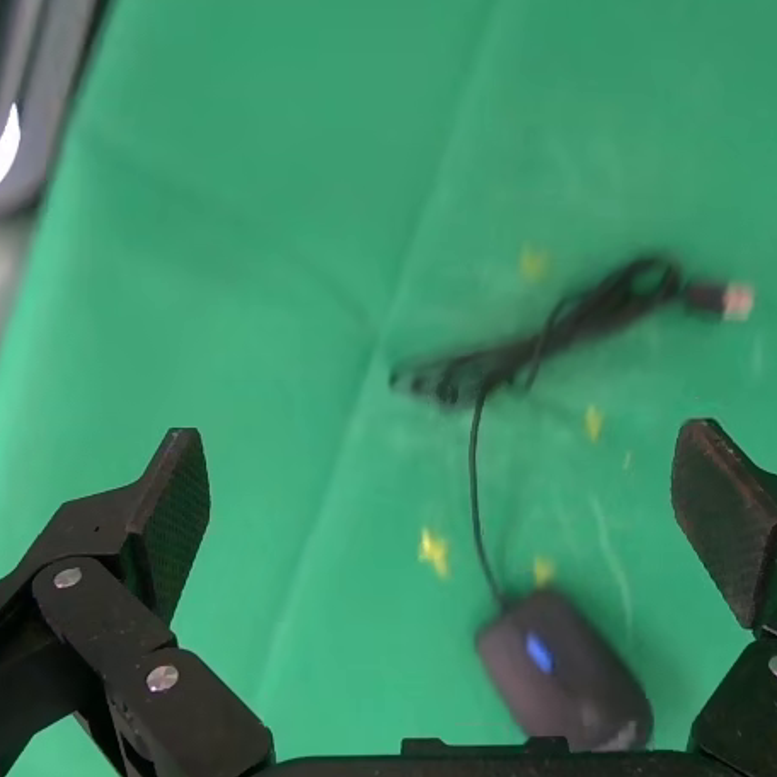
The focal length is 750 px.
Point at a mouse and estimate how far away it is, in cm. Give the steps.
Location: (563, 670)
Edges: (517, 721), (609, 644)
Apparent span = √((609 - 517)² + (721 - 644)²) = 120 px
True span ≈ 5.8 cm
Depth = focal length × true span / apparent span = 750 × 5.8 / 120 = 36.2 cm
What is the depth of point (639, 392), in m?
0.366
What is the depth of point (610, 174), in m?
0.349
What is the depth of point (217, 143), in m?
0.327
